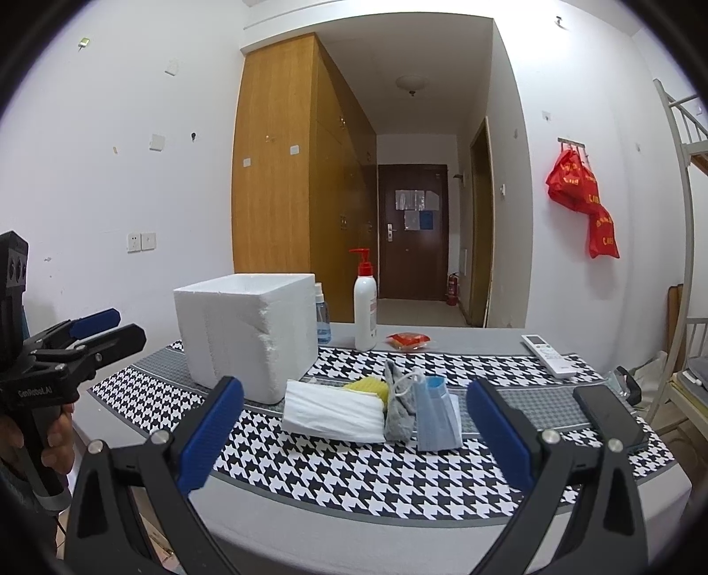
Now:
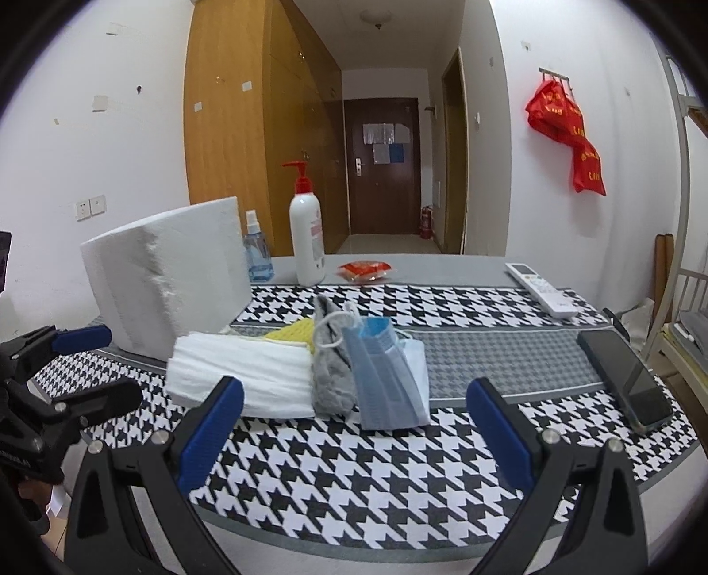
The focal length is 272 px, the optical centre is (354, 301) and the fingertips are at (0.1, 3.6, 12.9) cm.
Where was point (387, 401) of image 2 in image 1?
[438, 430]
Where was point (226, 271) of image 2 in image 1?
[305, 334]
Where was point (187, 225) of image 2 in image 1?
[286, 297]
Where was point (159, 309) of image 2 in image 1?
[261, 359]
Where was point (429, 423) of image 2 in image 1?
[461, 447]
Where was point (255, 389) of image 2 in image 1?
[348, 422]
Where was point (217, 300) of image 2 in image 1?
[297, 356]
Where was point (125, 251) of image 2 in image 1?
[235, 310]
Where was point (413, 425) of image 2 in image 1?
[451, 447]
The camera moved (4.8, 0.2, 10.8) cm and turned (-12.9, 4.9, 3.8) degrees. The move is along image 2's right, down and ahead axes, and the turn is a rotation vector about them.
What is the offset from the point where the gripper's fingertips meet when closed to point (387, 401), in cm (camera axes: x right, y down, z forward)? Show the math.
In image 1: (438, 430)
Lens distortion: too large to triangulate
Depth ≈ 16.8 cm
Right of the camera ≈ 2.2 cm
Down from the camera ≈ 6.6 cm
Offset = (right, down, depth) − fingertips = (2.2, 6.6, 16.8) − (0.1, 3.6, 12.9) = (2.1, 3.0, 3.9) cm
Between the fingers? no
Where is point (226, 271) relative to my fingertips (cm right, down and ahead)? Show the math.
In image 1: (305, 334)
Lens distortion: too large to triangulate
Depth ≈ 32.0 cm
Right of the camera ≈ -16.4 cm
Down from the camera ≈ -3.8 cm
Offset = (right, down, depth) − fingertips = (-16.4, -3.8, 32.0) − (0.1, 3.6, 12.9) = (-16.5, -7.4, 19.1) cm
Between the fingers? no
